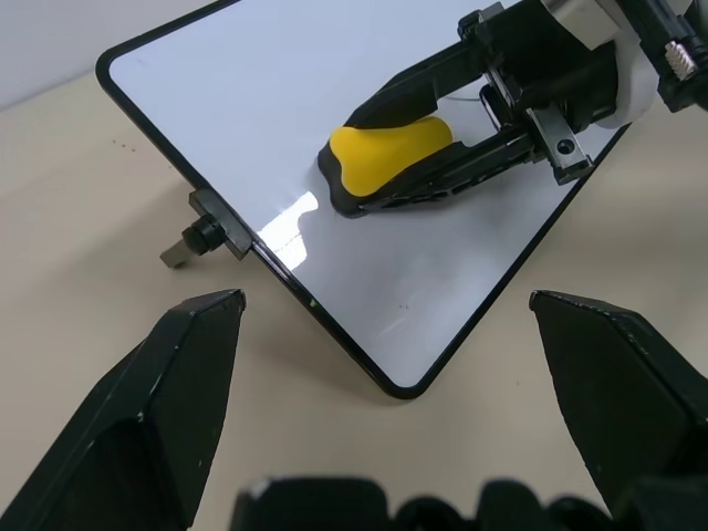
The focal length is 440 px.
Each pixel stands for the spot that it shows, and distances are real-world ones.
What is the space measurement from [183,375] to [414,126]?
17.1cm

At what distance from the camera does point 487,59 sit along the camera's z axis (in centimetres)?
18.2

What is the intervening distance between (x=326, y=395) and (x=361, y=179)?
101mm

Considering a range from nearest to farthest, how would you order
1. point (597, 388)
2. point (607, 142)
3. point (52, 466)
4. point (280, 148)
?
point (52, 466) → point (597, 388) → point (280, 148) → point (607, 142)

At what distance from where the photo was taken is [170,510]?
6.7 centimetres

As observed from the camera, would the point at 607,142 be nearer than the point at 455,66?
No

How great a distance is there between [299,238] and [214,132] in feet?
0.199

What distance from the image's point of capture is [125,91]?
0.182m

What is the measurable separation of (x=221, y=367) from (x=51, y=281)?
0.270 m

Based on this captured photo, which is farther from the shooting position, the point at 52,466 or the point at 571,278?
the point at 571,278

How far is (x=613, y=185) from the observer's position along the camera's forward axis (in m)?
0.276

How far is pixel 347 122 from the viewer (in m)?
0.196

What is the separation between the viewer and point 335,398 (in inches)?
8.03

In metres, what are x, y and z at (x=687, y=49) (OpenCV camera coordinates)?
(0.102, -0.068, 0.132)

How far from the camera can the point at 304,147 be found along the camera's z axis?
0.206 meters

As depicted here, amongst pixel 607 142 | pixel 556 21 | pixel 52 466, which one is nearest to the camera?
pixel 52 466

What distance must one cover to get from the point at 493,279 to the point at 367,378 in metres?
0.080

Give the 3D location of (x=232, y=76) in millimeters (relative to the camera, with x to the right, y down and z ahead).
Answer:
(-58, -90, 203)

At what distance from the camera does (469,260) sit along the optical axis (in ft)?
0.715

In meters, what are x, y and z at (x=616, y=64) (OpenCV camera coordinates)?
(0.100, -0.079, 0.165)

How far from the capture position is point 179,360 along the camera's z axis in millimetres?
68
